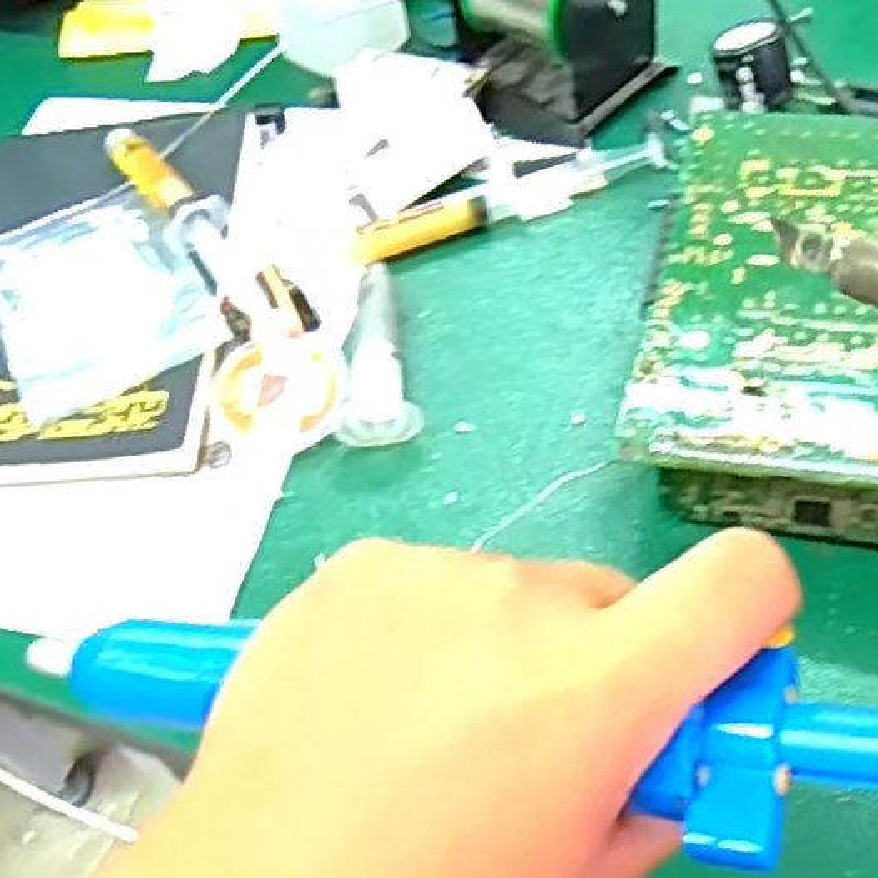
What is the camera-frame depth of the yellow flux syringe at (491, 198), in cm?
45.9
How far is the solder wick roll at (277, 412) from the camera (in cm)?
39.3
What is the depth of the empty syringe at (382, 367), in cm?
40.6
